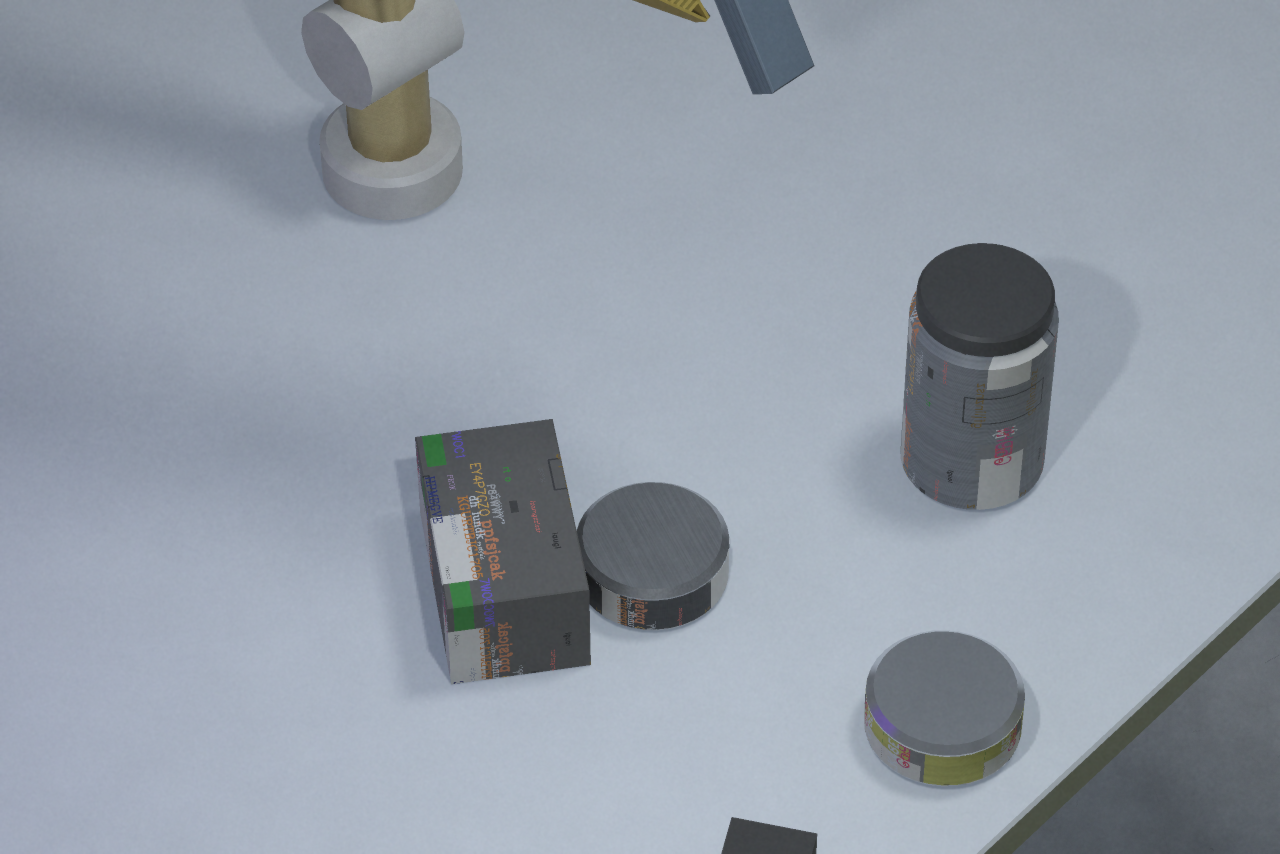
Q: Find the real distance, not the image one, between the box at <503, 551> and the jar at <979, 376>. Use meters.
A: 0.28
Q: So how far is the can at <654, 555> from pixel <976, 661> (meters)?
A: 0.19
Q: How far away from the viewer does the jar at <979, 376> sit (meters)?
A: 2.23
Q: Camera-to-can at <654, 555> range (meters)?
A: 2.26
